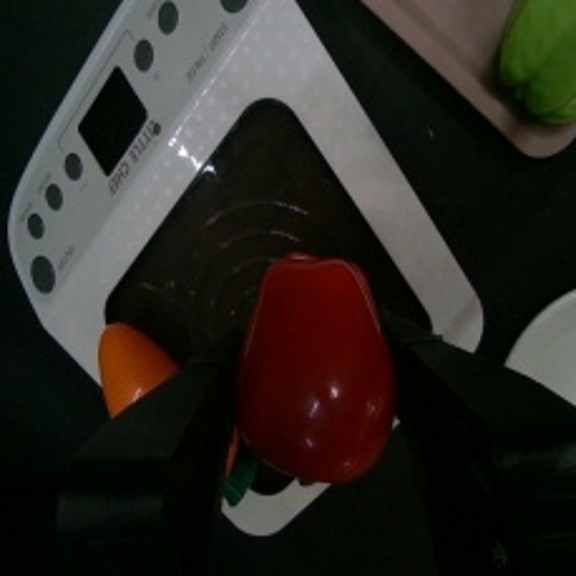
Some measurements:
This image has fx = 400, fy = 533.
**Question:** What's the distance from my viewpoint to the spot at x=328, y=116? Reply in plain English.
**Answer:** From the viewpoint of this photo, the spot at x=328, y=116 is 14.6 cm away.

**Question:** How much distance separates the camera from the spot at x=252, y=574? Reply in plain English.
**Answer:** The distance between the lens and the spot at x=252, y=574 is 27.0 cm.

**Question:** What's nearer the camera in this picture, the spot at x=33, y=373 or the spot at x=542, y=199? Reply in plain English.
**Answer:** Of the spot at x=33, y=373 and the spot at x=542, y=199, nearest the camera position is the spot at x=542, y=199.

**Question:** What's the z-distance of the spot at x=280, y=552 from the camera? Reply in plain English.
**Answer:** From the viewpoint of this photo, the spot at x=280, y=552 is 26.0 cm away.

